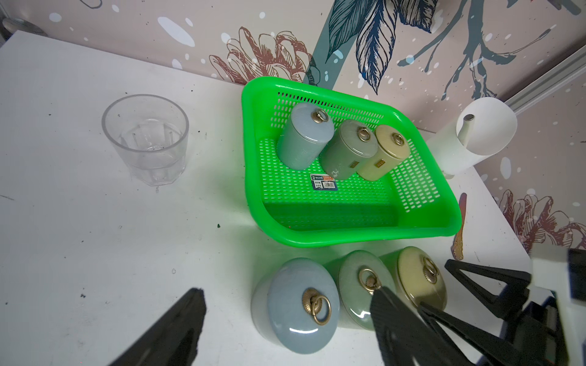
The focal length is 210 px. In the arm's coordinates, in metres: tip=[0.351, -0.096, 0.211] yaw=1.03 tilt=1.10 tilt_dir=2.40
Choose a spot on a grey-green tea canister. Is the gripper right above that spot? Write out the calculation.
Grey-green tea canister: at (308, 131)
Spot straight below the gripper: (230, 315)
Gap right in the picture: about 0.066 m
Gap up in the picture: about 0.216 m
Picture right, in the arm's axes = (cos(yaw), sin(yaw)) = (cos(1.03), sin(1.03)) = (0.515, 0.857)
Picture up, in the arm's axes = (-sin(yaw), cos(yaw)) = (-0.857, 0.515)
Move = gap right * picture right + gap up * picture up = 0.066 * (0.515, 0.857) + 0.216 * (-0.857, 0.515) = (-0.151, 0.168) m
New position = tip + move = (0.351, -0.096) + (-0.151, 0.168) = (0.200, 0.072) m
Length of the move = sqrt((-0.151)^2 + 0.168^2) = 0.226 m
Lined up (within 0.02 m)? 0.226 >= 0.02, so no
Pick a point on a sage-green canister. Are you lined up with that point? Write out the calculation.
Sage-green canister: at (352, 146)
Spot straight below the gripper: (230, 315)
Gap right in the picture: about 0.148 m
Gap up in the picture: about 0.215 m
Picture right, in the arm's axes = (cos(yaw), sin(yaw)) = (cos(1.03), sin(1.03)) = (0.515, 0.857)
Picture up, in the arm's axes = (-sin(yaw), cos(yaw)) = (-0.857, 0.515)
Move = gap right * picture right + gap up * picture up = 0.148 * (0.515, 0.857) + 0.215 * (-0.857, 0.515) = (-0.108, 0.238) m
New position = tip + move = (0.351, -0.096) + (-0.108, 0.238) = (0.243, 0.142) m
Length of the move = sqrt((-0.108)^2 + 0.238^2) = 0.261 m
Lined up (within 0.02 m)? 0.261 >= 0.02, so no
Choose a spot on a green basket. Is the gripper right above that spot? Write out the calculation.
Green basket: at (403, 206)
Spot straight below the gripper: (230, 315)
Gap right in the picture: about 0.310 m
Gap up in the picture: about 0.176 m
Picture right, in the arm's axes = (cos(yaw), sin(yaw)) = (cos(1.03), sin(1.03)) = (0.515, 0.857)
Picture up, in the arm's axes = (-sin(yaw), cos(yaw)) = (-0.857, 0.515)
Move = gap right * picture right + gap up * picture up = 0.310 * (0.515, 0.857) + 0.176 * (-0.857, 0.515) = (0.009, 0.356) m
New position = tip + move = (0.351, -0.096) + (0.009, 0.356) = (0.360, 0.260) m
Length of the move = sqrt(0.009^2 + 0.356^2) = 0.356 m
Lined up (within 0.02 m)? 0.356 >= 0.02, so no
